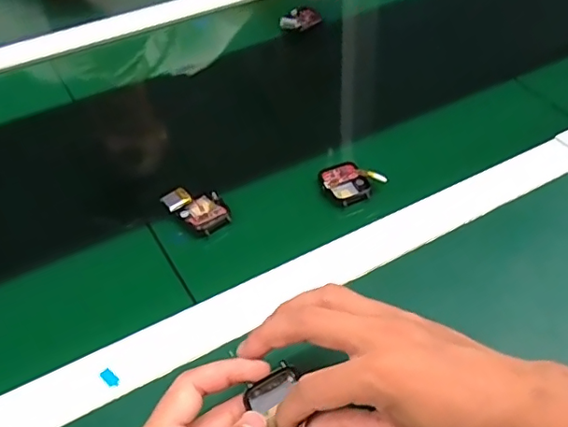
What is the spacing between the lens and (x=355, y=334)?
27.9cm

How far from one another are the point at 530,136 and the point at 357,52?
342 millimetres

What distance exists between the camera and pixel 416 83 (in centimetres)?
89.4

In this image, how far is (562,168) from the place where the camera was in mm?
476

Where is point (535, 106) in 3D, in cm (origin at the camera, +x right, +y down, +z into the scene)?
(27.2, -11.4, 57.7)

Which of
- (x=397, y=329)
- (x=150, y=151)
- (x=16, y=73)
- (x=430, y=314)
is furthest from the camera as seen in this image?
(x=150, y=151)

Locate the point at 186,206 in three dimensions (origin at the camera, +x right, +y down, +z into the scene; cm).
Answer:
(-8.0, -0.4, 46.5)

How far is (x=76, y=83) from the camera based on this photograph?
2.477 ft

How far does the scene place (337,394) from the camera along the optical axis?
26.6 cm

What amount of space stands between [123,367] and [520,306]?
0.947ft

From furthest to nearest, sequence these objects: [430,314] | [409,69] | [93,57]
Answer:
[409,69] → [93,57] → [430,314]

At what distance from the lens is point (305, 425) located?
29.0 centimetres

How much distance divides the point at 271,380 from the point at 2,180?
112.1cm

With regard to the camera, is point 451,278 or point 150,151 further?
point 150,151

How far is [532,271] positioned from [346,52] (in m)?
0.560

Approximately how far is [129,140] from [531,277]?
2.506 ft

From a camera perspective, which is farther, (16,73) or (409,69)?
(409,69)

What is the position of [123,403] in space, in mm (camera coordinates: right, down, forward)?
(-105, 125, 355)

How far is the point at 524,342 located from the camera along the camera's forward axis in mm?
372

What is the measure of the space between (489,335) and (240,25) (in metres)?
0.803

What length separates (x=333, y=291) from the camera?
302 millimetres

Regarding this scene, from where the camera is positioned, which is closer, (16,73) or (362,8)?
(16,73)

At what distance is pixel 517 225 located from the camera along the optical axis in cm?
43.9
